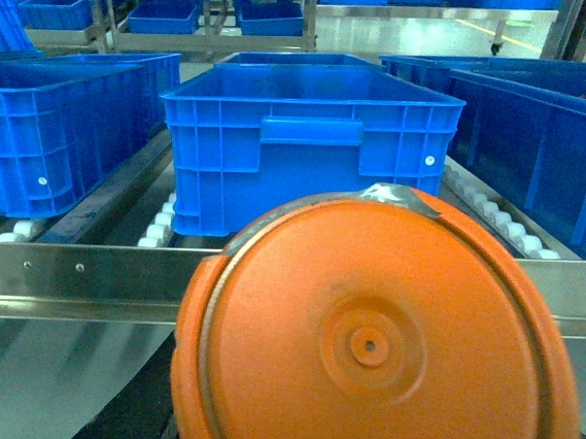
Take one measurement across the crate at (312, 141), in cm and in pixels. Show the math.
Real span ~ 30.0 cm
Edge pixels: (174, 154), (454, 129)
Span in pixels = sqrt((454 - 174)**2 + (154 - 129)**2) = 281 px
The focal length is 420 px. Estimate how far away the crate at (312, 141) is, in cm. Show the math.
Depth = focal length * real span / span in pixels = 420 * 30.0 / 281 = 44.8 cm
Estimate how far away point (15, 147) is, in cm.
48.0
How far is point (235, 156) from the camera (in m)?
0.447
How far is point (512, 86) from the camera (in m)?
0.608
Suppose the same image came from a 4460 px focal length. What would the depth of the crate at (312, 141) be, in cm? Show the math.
Depth = focal length * real span / span in pixels = 4460 * 30.0 / 281 = 476.2 cm
